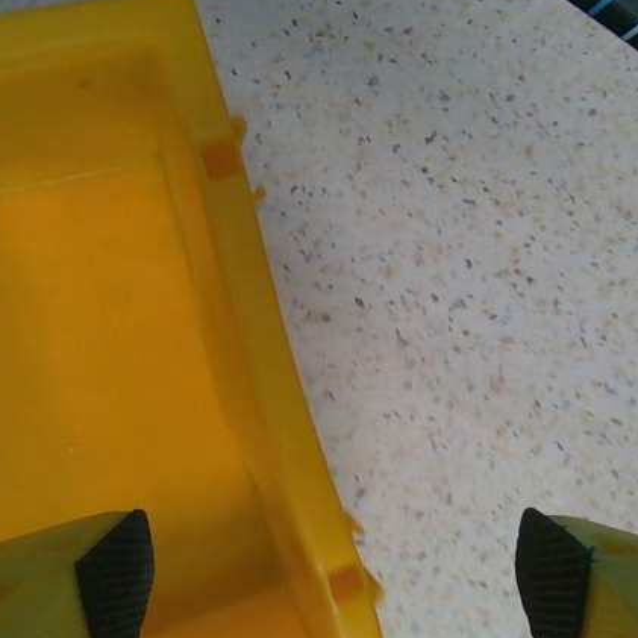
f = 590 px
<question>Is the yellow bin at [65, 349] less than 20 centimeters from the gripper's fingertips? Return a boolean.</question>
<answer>true</answer>
